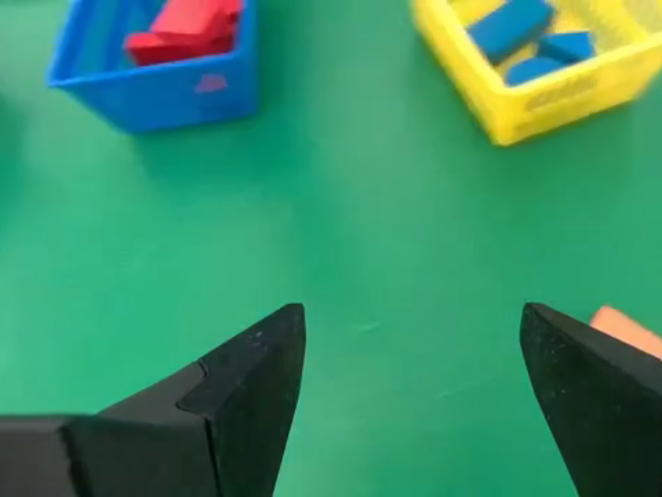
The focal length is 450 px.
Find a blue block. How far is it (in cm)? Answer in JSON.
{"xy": [568, 47], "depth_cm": 26.7}
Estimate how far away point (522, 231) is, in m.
0.233
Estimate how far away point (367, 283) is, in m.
0.228
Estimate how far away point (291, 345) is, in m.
0.091
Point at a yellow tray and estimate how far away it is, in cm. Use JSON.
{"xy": [571, 90], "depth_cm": 23.3}
